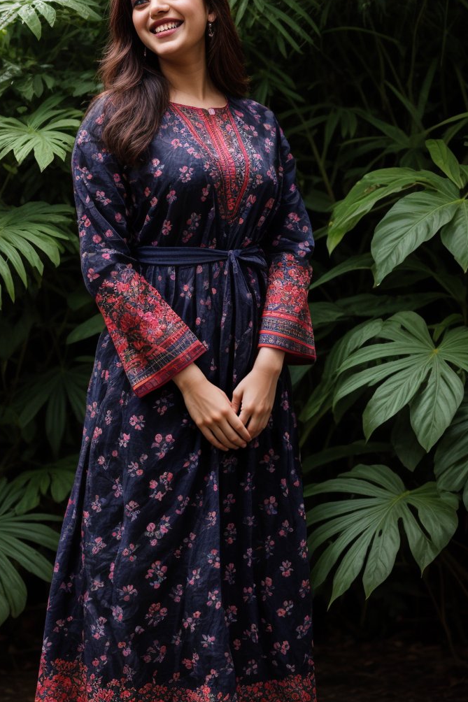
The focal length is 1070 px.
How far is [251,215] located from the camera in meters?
2.14

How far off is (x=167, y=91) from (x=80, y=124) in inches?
9.6

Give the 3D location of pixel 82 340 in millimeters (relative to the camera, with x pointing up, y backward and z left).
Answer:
(30, -2949, 421)

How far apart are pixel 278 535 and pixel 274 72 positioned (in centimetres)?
130

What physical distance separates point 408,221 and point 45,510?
4.56 feet

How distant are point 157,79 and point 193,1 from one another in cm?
17

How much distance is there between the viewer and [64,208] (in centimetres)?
262

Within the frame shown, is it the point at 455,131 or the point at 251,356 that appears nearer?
the point at 251,356

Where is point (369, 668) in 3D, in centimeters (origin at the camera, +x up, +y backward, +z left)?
(-93, -314, -40)

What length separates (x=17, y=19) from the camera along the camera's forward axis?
274 centimetres

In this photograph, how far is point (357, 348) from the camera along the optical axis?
251 centimetres

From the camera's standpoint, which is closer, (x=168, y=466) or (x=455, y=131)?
(x=168, y=466)

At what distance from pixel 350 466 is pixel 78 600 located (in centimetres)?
98

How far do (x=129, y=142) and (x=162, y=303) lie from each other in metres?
0.31

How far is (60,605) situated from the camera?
7.11 feet

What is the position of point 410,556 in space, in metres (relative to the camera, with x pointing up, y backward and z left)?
(-0.60, -3.10, -0.51)

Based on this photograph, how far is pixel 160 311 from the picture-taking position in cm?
201

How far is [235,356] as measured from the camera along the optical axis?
2.11 meters

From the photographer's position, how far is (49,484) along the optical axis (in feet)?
8.92

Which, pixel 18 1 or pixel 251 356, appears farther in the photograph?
pixel 18 1

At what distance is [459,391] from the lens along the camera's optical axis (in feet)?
7.25
